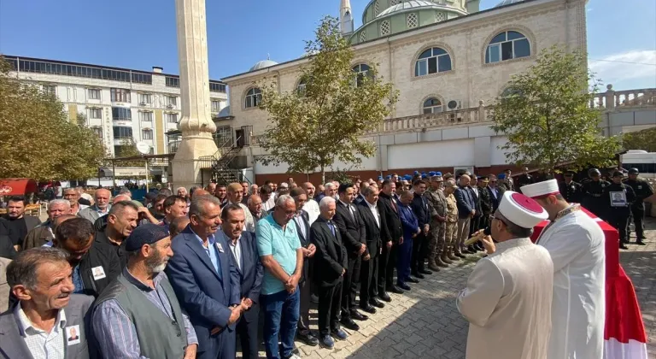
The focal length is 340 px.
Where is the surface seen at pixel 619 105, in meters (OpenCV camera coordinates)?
(12.65, -3.20, 14.75)

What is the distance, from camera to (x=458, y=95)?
21.2m

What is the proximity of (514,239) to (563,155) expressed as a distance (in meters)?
8.65

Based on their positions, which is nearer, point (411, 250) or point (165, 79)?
point (411, 250)

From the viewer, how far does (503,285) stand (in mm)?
2004

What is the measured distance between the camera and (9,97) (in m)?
13.0

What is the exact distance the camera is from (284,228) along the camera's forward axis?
12.6 feet

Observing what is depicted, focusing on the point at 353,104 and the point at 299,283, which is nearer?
the point at 299,283

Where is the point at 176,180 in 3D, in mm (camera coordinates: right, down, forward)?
(-7334, 62, 16453)

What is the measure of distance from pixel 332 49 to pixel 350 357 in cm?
857

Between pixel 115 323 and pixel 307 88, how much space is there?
9.27 m

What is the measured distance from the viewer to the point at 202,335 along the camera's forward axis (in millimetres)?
2723

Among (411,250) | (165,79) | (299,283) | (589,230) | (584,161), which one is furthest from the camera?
(165,79)

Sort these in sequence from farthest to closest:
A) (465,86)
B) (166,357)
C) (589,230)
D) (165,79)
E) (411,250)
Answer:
(165,79), (465,86), (411,250), (589,230), (166,357)

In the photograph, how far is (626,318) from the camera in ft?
10.0

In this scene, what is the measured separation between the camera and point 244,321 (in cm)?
329

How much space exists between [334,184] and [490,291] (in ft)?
14.7

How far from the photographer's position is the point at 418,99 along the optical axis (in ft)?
73.6

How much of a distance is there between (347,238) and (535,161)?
749 centimetres

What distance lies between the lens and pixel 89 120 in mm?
50469

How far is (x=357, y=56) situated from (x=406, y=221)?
2047cm

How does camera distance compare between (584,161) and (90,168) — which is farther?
(90,168)

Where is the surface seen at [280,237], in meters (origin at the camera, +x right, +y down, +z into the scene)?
(-0.52, 0.63, 3.73)
